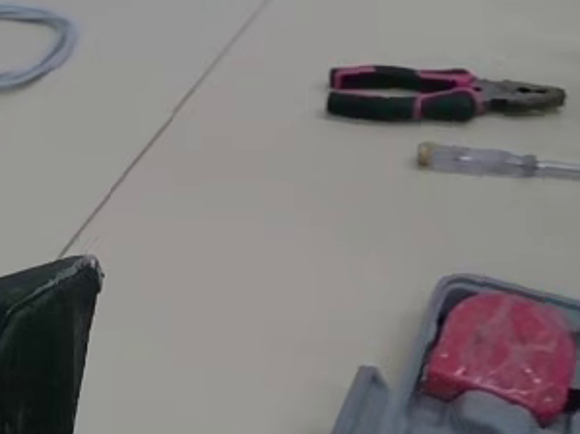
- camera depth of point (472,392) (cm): 31.4
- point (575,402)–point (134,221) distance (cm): 24.6
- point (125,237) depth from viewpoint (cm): 42.0
